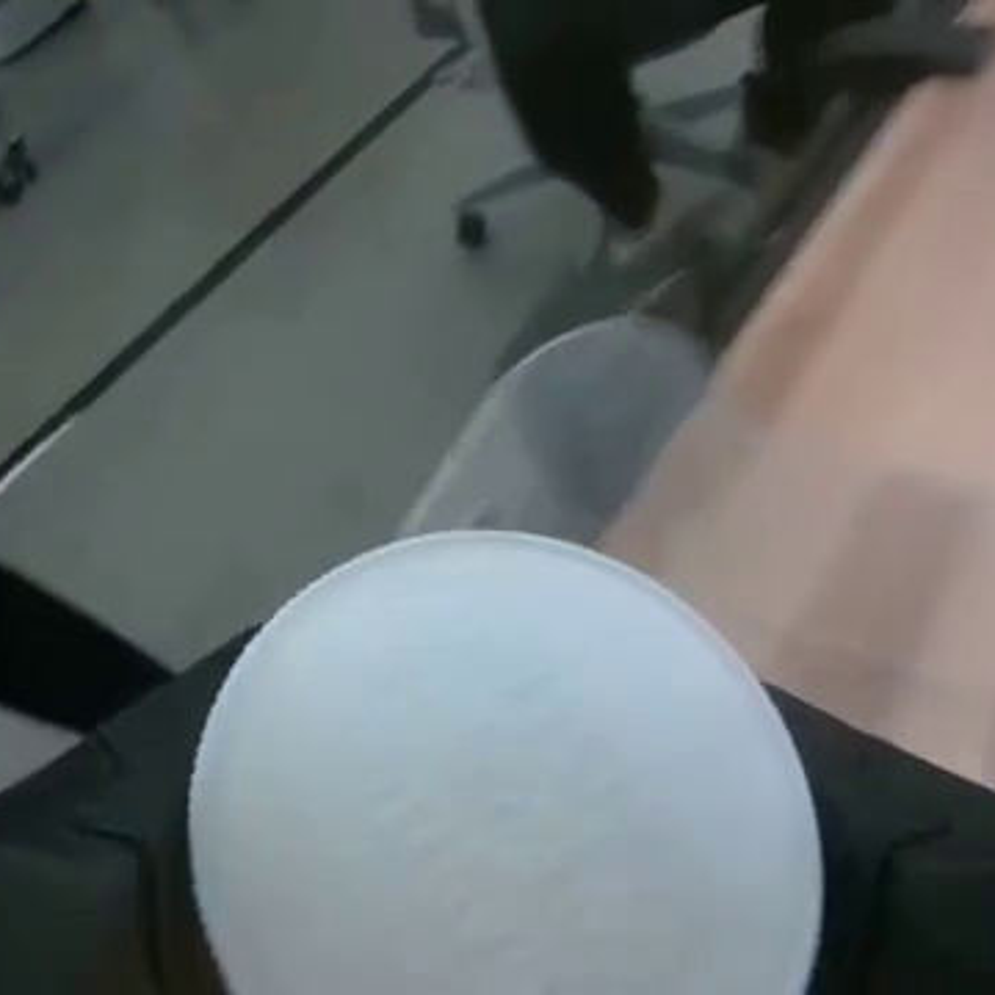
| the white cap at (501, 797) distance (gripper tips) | 0.044m |
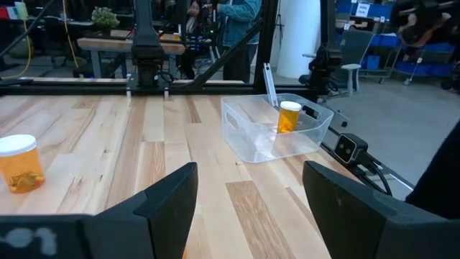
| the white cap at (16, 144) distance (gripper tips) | 0.339m |
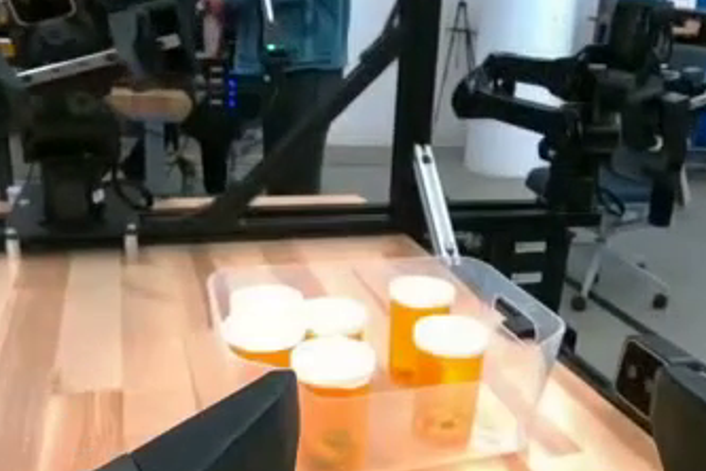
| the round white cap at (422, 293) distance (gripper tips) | 0.358m |
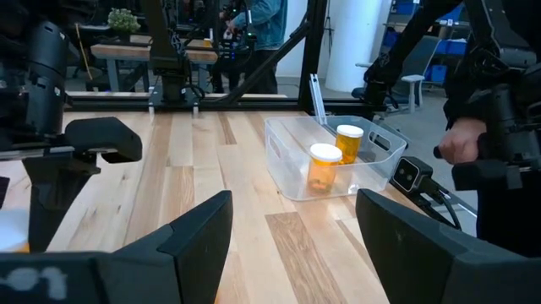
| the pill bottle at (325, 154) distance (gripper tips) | 0.284m |
